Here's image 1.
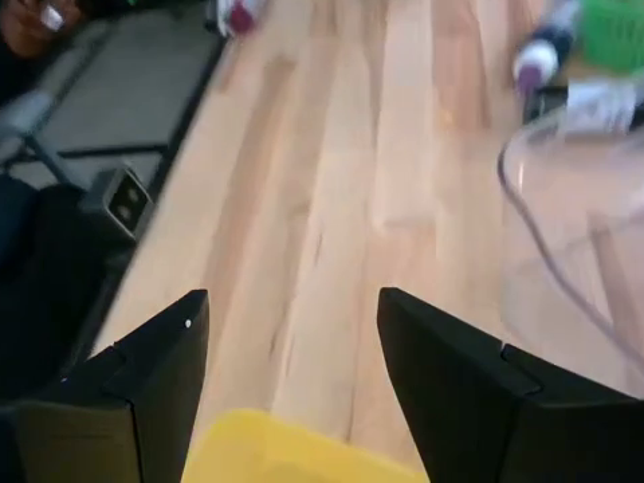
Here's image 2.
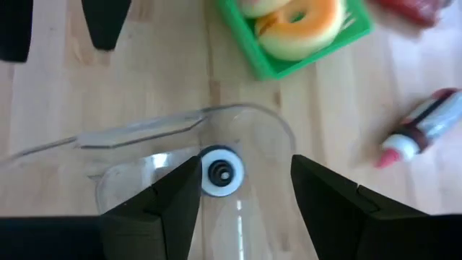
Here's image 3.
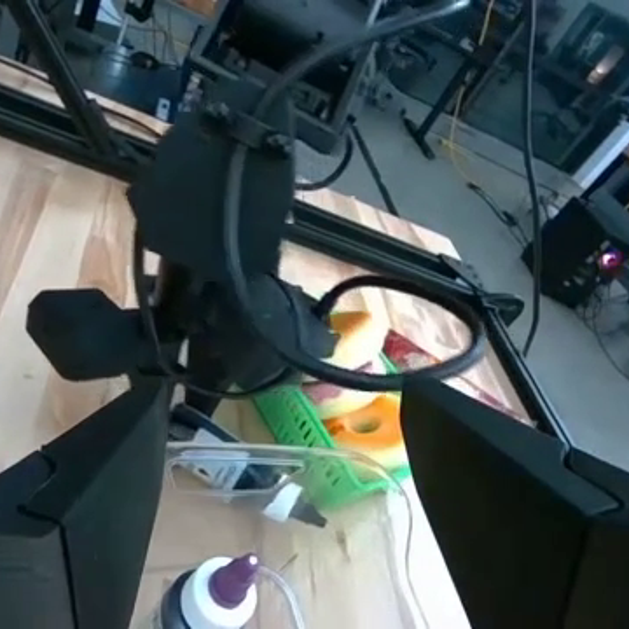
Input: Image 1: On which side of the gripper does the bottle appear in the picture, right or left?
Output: Right
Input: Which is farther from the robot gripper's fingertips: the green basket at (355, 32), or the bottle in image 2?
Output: The bottle
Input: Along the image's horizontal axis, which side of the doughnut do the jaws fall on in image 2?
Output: Left
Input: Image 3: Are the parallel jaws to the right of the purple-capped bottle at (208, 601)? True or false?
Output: True
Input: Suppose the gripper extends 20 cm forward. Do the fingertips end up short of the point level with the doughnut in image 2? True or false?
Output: False
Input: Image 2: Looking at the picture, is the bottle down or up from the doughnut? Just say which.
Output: Down
